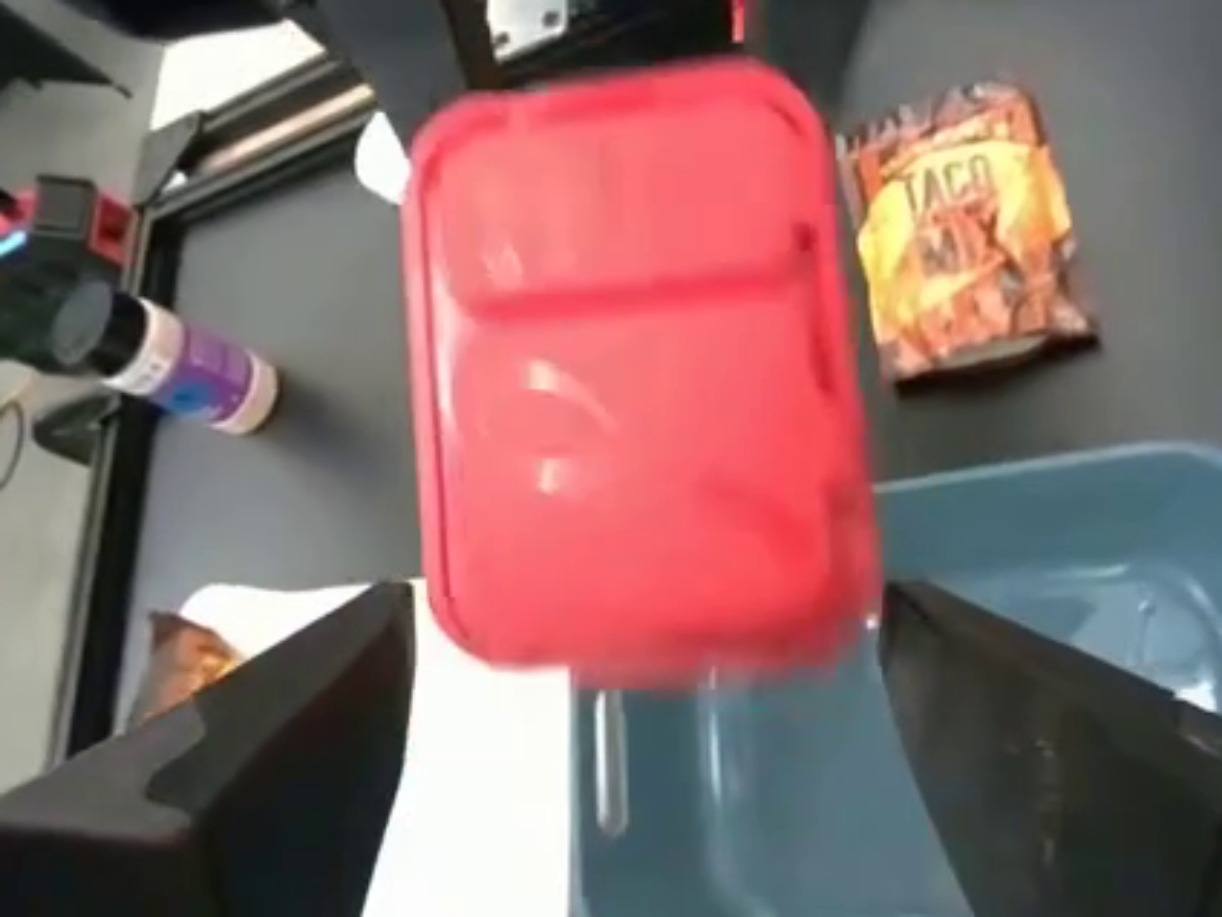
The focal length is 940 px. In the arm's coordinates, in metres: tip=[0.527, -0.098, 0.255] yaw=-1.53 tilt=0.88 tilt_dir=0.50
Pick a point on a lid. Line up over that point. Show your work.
Lid: at (641, 361)
Where the gripper would land: (653, 617)
Gap right in the image ≈ 0.008 m
Gap up in the image ≈ 0.023 m
Image right, in the arm's axes = (cos(yaw), sin(yaw)) = (cos(-1.53), sin(-1.53)) = (0.041, -0.999)
Image up, in the arm's axes = (-sin(yaw), cos(yaw)) = (0.999, 0.041)
Move = gap right · image right + gap up · image up = 0.008 · (0.041, -0.999) + 0.023 · (0.999, 0.041) = (0.023, -0.007) m
New position = tip + move = (0.527, -0.098) + (0.023, -0.007) = (0.550, -0.105) m
Length of the move = √(0.023² + (-0.007)²) = 0.024 m
Lined up before moving (within 0.02 m)? 0.024 ≥ 0.02, so no
